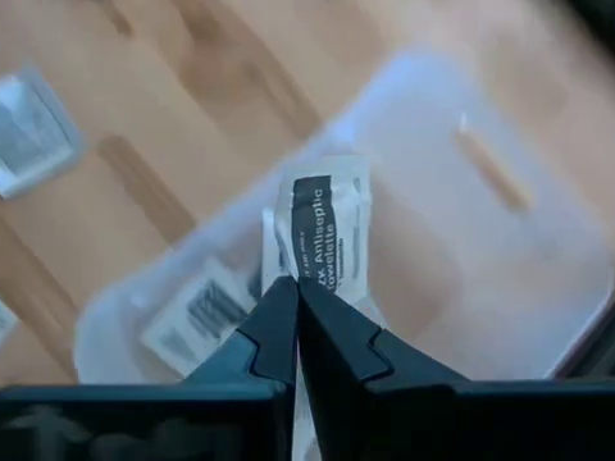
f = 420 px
depth of the point at (504, 150) (centimeters):
29.1
distance camera to the point at (96, 215) (centimeters):
21.1
which nearer the point at (150, 295) or the point at (338, 72):
point at (150, 295)
